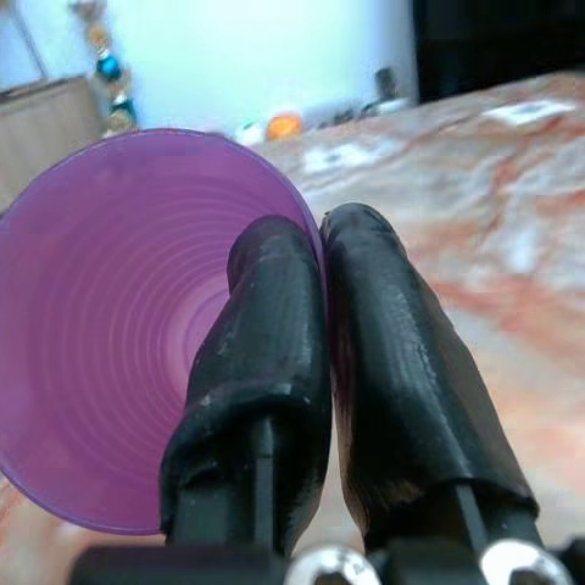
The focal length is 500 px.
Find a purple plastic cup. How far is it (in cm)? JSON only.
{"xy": [98, 293], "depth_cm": 12.3}
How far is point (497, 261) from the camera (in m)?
0.384
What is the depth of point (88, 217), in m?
0.113
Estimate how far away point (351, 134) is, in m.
0.826
